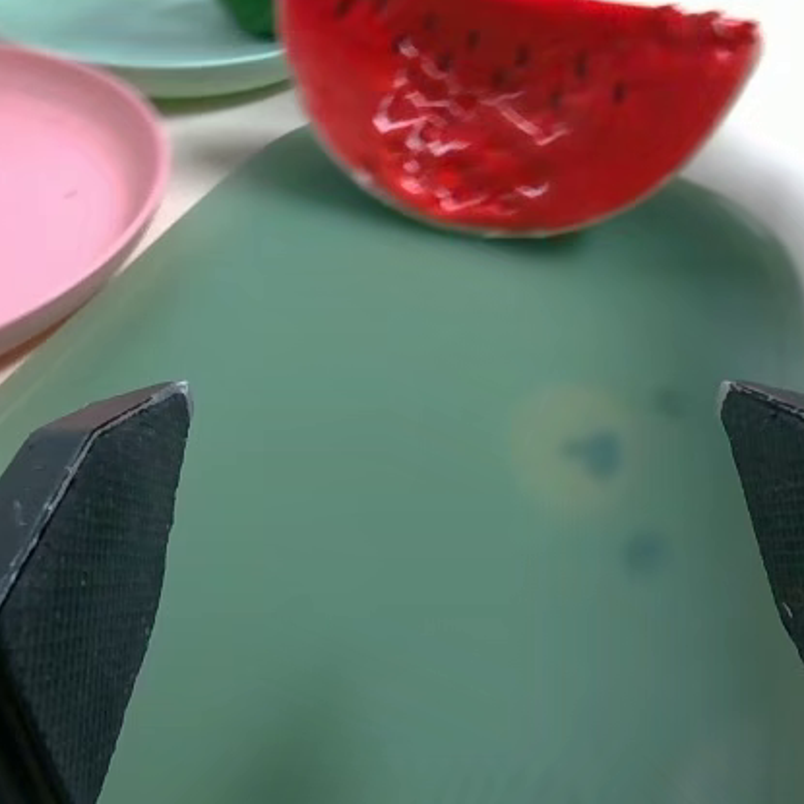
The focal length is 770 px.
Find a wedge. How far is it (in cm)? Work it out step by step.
Pixel: (514, 90)
Opposite edges: (290, 63), (703, 142)
Apparent span = √((703 − 290)² + (142 − 63)²) = 420 px
Actual span ≈ 13.8 cm
Distance = focal length × actual span / apparent span = 770 × 13.8 / 420 = 25.3 cm
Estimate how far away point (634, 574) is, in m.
0.179
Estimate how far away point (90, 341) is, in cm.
22.5
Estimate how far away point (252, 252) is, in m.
0.260
